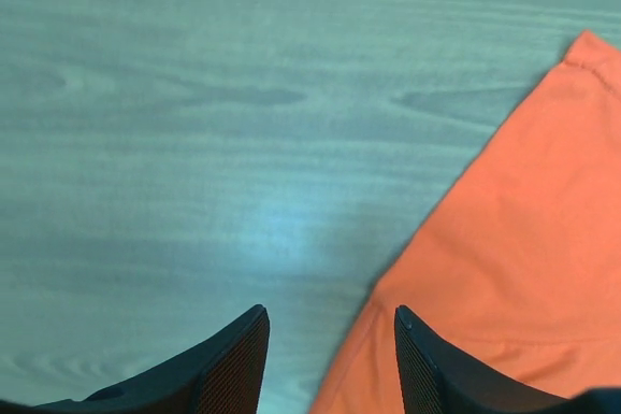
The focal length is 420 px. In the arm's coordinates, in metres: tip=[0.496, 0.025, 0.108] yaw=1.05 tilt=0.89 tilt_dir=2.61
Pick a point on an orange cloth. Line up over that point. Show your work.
Orange cloth: at (548, 265)
Where the gripper would land: (335, 291)
Gap right in the picture ≈ 0.123 m
Gap up in the picture ≈ 0.014 m
Picture right, in the arm's axes = (cos(yaw), sin(yaw)) = (cos(1.05), sin(1.05)) = (0.498, 0.867)
Picture up, in the arm's axes = (-sin(yaw), cos(yaw)) = (-0.867, 0.498)
Move = gap right × picture right + gap up × picture up = 0.123 × (0.498, 0.867) + 0.014 × (-0.867, 0.498) = (0.049, 0.114) m
New position = tip + move = (0.496, 0.025) + (0.049, 0.114) = (0.545, 0.139) m
Length of the move = √(0.049² + 0.114²) = 0.124 m
Lined up to begin with (within 0.02 m)? 0.124 ≥ 0.02, so no
